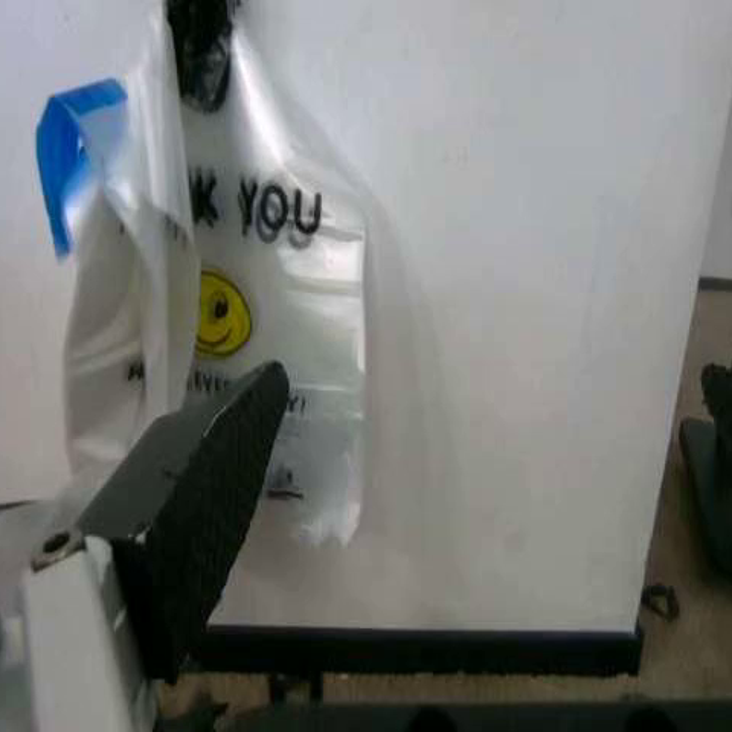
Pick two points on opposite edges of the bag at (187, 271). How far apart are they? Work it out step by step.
True size: about 23.2 cm
Opposite edges: (77, 271), (362, 271)
Apparent size = 362 - 77 = 285 px
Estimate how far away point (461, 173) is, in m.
0.497
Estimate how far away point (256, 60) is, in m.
0.451
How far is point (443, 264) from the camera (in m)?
0.518
